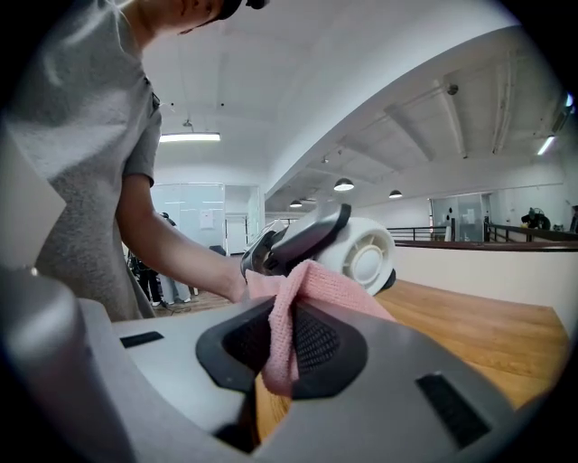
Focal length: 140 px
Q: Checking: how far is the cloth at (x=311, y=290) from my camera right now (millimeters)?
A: Close to 97 mm.
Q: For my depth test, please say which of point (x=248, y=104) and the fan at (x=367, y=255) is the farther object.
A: Point (x=248, y=104) is farther.
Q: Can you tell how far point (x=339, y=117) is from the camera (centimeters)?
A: That's 112.5 cm.
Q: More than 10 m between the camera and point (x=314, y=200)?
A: No
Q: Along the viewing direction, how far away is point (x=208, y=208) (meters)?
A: The camera is 3.131 m from point (x=208, y=208).
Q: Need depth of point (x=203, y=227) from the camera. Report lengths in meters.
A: The camera is 3.085 m from point (x=203, y=227).
